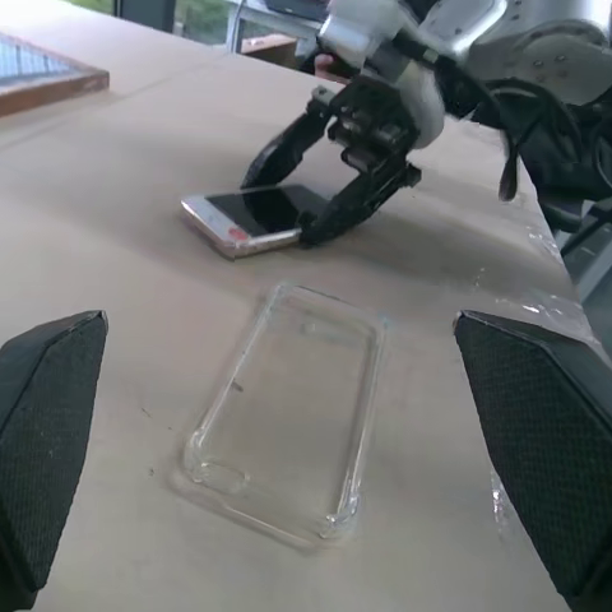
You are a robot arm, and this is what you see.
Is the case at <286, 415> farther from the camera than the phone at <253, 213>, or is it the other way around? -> the phone
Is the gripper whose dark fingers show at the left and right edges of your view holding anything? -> No, its fingers are open and nothing is between their tips.
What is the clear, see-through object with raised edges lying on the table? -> A transparent phone case
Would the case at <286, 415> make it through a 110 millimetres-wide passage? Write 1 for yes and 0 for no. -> 1
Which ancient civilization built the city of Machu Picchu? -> Machu Picchu was built by the Inca civilization.
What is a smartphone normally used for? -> It is normally used for calling, messaging and going online.
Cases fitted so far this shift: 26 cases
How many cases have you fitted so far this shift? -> 26 cases
